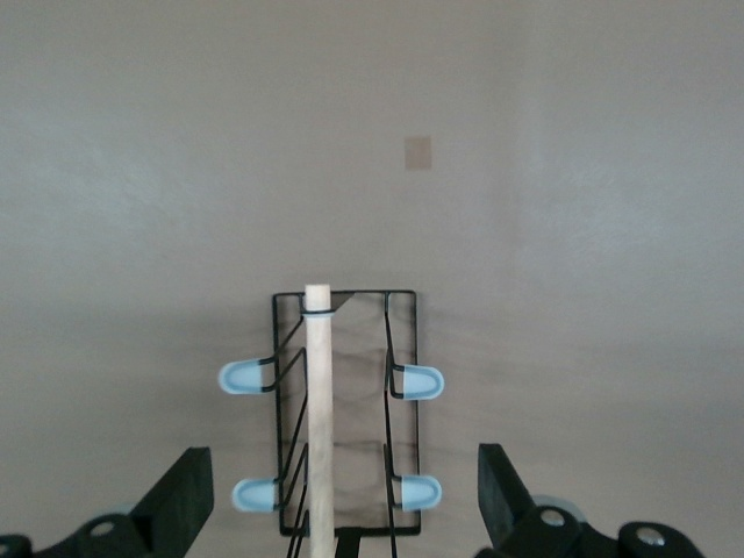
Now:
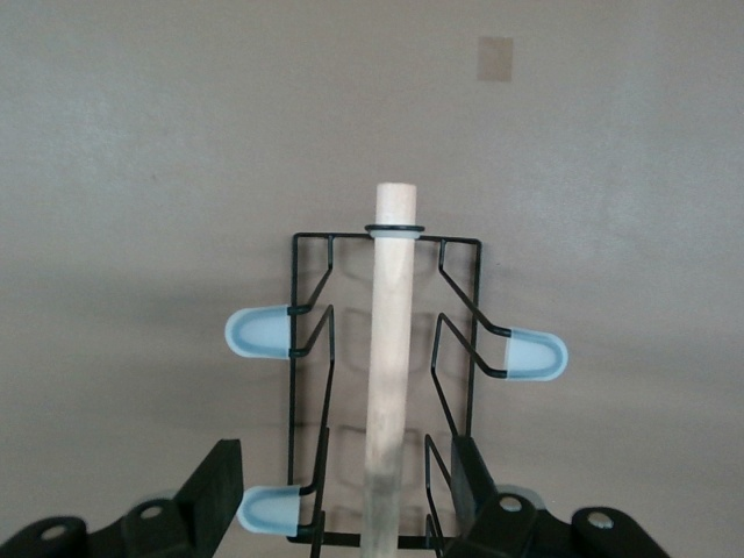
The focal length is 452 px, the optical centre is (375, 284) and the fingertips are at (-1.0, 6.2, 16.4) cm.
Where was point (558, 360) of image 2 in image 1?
[438, 384]
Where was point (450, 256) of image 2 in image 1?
[394, 303]
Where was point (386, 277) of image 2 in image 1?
[313, 340]
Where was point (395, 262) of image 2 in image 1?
[318, 332]
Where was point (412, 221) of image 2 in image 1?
[328, 306]
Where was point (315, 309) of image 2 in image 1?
[290, 351]
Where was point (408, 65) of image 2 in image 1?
[352, 161]
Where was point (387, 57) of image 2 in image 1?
[336, 156]
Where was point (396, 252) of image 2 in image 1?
[318, 327]
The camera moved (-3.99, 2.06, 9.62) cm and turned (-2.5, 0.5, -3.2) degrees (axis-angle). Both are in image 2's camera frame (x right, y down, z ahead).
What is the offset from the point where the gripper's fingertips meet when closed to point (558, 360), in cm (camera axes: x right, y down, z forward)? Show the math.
In image 1: (438, 384)
Lens distortion: small
Corrected for the turn = (438, 384) rotated by (2.5, -0.5, 3.2) degrees = (428, 367)
Parallax in x = 428 - 558 = -130 px
Pixels from centre = 428 - 375 = 53 px
Depth = (focal length * move right - pixels from centre * move ahead) / parallax = (452 * (-3.99) - 53 * 9.62) / (-130) = (-1803.48 - 509.86) / (-130) = -2313.34 / (-130) = 17.8 cm
Right of the camera = (x - centre x) * depth / focal length = (558 - 375) * 17.8 / 452 = 7.2 cm
Down from the camera = (y - centre y) * depth / focal length = (360 - 284) * 17.8 / 452 = 3.0 cm
Offset = (right, down, depth) - fingertips = (7.2, 3.0, 17.8) - (-1.0, 6.2, 16.4) = (8.2, -3.2, 1.4) cm
Between the fingers? no
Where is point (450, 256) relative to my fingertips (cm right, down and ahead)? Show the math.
In image 1: (394, 303)
Lens distortion: small
Corrected for the turn = (394, 303) rotated by (2.5, -0.5, 3.2) degrees = (389, 284)
Parallax in x = 389 - 450 = -61 px
Pixels from centre = 389 - 375 = 14 px
Depth = (focal length * move right - pixels from centre * move ahead) / parallax = (452 * (-3.99) - 14 * 9.62) / (-61) = (-1803.48 - 134.68) / (-61) = -1938.16 / (-61) = 31.8 cm
Right of the camera = (x - centre x) * depth / focal length = (450 - 375) * 31.8 / 452 = 5.3 cm
Down from the camera = (y - centre y) * depth / focal length = (256 - 284) * 31.8 / 452 = -2.0 cm
Offset = (right, down, depth) - fingertips = (5.3, -2.0, 31.8) - (-1.0, 6.2, 16.4) = (6.3, -8.2, 15.4) cm
Between the fingers? no
